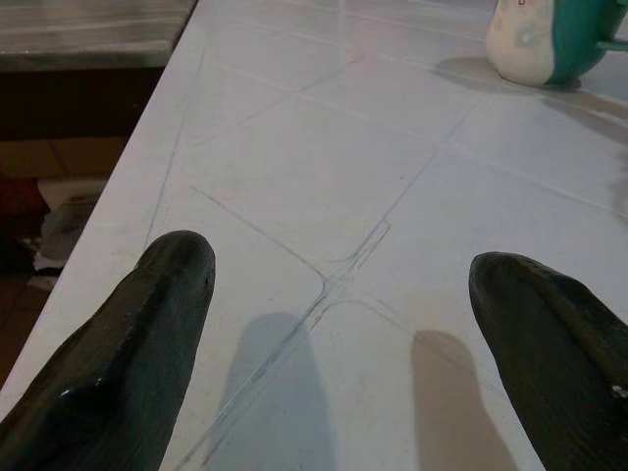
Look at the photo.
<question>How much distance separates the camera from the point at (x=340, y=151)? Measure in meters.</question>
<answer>approx. 0.21 meters</answer>
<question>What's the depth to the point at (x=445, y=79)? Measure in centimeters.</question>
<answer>approx. 29 centimeters</answer>
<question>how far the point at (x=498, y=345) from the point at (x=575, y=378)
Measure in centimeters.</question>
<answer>approx. 2 centimeters</answer>
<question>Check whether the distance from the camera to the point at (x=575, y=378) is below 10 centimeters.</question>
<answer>yes</answer>
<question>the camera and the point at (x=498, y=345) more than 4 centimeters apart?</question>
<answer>yes</answer>
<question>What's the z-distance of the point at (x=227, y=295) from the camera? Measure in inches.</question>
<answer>approx. 5 inches</answer>
